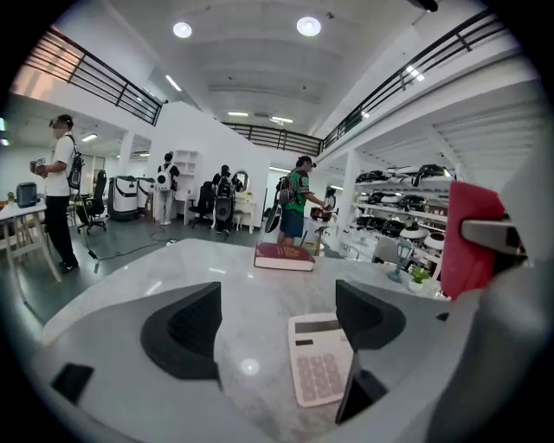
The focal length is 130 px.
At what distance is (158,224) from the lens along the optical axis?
2.481 meters

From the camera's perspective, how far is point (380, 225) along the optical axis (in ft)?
6.091

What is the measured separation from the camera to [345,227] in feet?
8.823

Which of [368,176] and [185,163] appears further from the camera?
[185,163]

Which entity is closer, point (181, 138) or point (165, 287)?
point (165, 287)

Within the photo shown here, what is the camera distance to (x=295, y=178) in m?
1.723

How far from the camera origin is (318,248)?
223.5cm

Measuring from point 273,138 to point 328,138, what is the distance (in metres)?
2.111

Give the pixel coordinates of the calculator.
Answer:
(321,360)

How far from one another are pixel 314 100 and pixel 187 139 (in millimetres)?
5393

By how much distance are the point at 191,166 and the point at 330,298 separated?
4018 mm

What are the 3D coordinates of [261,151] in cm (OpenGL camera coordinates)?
(-50.1, 187.1, -329.5)

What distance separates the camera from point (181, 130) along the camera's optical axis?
270.5 cm

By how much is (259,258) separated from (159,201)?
366.5 cm

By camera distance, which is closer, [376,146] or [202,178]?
[376,146]

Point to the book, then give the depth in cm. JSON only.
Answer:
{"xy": [283, 256], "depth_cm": 46.6}

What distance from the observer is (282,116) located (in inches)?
232.09

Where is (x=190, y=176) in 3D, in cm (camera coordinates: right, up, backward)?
(-241.4, 120.3, -303.0)

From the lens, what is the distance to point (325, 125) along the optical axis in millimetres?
5252
